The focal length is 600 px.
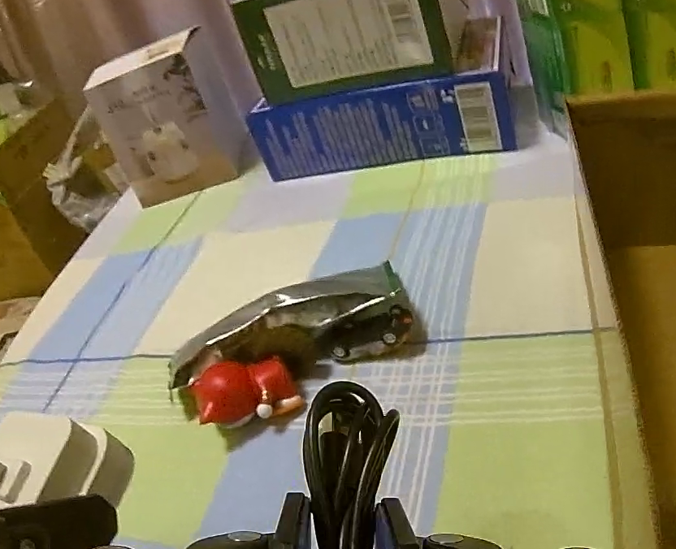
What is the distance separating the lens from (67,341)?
58.1 cm

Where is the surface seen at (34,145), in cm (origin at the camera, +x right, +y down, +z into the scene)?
(-71.9, -33.0, 131.4)

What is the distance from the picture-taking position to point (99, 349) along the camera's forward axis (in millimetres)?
550

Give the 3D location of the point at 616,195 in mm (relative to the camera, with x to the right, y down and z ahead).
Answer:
(203, -64, 415)

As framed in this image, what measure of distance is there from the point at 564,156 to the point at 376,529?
21.10 inches

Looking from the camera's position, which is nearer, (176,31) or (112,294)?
(112,294)

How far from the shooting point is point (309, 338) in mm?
425

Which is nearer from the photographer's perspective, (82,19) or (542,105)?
(542,105)

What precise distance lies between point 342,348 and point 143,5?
1.580m

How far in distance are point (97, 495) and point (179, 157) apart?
60.9 centimetres

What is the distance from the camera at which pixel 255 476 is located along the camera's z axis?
37.4 cm

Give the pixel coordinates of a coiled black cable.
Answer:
[344,455]

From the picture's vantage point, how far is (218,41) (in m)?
1.657

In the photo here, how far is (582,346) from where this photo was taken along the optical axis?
15.01 inches

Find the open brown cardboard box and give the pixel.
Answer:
[613,260]

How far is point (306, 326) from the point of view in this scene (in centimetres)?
42.9

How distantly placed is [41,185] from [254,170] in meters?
0.825

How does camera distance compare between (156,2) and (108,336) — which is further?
(156,2)

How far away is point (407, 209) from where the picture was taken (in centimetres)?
57.5
